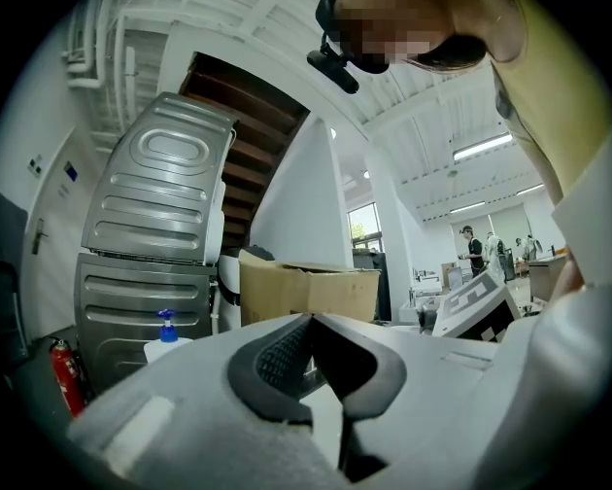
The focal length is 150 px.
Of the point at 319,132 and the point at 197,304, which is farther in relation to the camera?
the point at 319,132

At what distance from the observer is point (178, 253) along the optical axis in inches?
16.12

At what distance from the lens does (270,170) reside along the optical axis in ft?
5.440

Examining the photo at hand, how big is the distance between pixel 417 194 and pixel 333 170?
3.303 metres

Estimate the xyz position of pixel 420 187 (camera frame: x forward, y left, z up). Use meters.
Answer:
(2.742, -2.628, 1.331)

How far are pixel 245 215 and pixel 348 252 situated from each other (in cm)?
155.4

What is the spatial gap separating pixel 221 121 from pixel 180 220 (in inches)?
22.74

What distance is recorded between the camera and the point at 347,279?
528 mm

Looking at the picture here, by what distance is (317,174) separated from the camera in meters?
1.267

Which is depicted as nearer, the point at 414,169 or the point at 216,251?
the point at 216,251

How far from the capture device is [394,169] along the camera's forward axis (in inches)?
92.60

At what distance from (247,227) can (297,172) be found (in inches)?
45.70

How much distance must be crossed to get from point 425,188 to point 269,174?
348.4 centimetres

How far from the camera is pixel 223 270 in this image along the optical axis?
44.15 inches

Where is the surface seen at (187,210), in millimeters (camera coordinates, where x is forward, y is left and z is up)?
(450, 435, 126)

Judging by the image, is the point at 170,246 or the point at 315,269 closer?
the point at 170,246

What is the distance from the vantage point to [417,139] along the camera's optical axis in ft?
5.276

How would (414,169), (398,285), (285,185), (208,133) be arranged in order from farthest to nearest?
(414,169) > (285,185) > (398,285) > (208,133)

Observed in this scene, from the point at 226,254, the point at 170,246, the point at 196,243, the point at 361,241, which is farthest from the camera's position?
the point at 361,241

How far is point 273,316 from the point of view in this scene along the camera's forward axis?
0.463 meters

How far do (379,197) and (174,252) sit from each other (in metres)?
1.924

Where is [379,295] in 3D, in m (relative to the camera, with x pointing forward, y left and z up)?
(1.467, -0.802, -0.552)

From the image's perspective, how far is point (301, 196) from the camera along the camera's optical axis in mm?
1398
